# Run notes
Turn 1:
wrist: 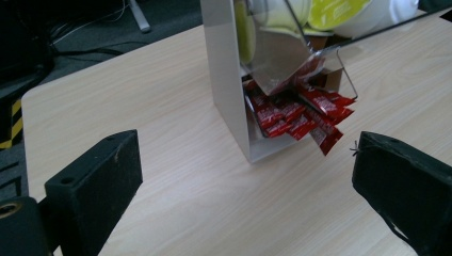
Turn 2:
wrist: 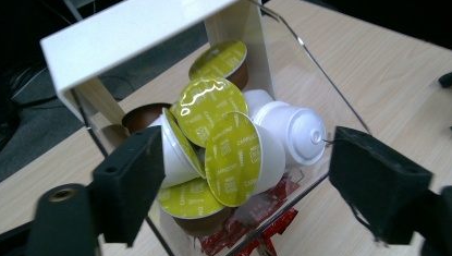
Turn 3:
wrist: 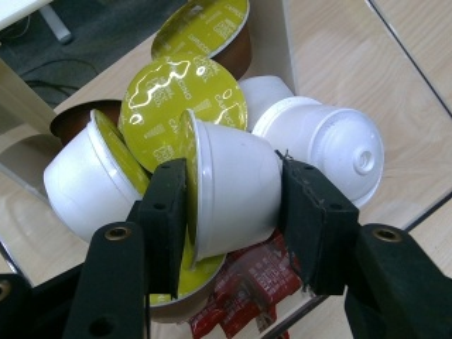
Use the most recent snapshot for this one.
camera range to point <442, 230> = 276 millimeters
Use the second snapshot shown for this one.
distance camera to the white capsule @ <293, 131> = 146 millimeters
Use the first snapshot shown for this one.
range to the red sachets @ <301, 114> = 239 millimeters
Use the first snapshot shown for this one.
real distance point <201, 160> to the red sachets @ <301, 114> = 147 millimeters
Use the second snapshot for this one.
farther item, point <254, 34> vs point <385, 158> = point <254, 34>
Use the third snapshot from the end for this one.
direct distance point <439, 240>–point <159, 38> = 1679 millimeters
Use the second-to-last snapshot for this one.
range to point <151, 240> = 315 millimeters
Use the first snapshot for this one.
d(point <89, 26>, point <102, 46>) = 313 millimeters
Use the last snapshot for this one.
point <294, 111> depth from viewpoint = 124 millimeters
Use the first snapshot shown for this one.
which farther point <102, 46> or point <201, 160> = point <102, 46>
